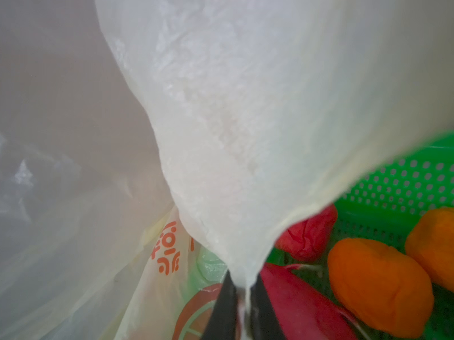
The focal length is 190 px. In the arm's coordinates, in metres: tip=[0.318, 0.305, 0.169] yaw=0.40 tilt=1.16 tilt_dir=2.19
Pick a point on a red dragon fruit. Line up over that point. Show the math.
Red dragon fruit: pixel (298, 312)
Going straight down, the gripper lands at: (279, 289)
Gap right in the image ≈ 0.012 m
Gap up in the image ≈ -0.013 m
Image right, in the arm's axes = (cos(yaw), sin(yaw)) = (cos(0.40), sin(0.40)) = (0.921, 0.389)
Image up, in the arm's axes = (-sin(yaw), cos(yaw)) = (-0.389, 0.921)
Move = gap right × image right + gap up × image up = 0.012 × (0.921, 0.389) + (-0.013) × (-0.389, 0.921) = (0.016, -0.007) m
New position = tip + move = (0.318, 0.305) + (0.016, -0.007) = (0.334, 0.298) m
Distance to move = √(0.016² + (-0.007)²) = 0.017 m
Lined up before the move (within 0.02 m)? 0.017 < 0.02, so yes
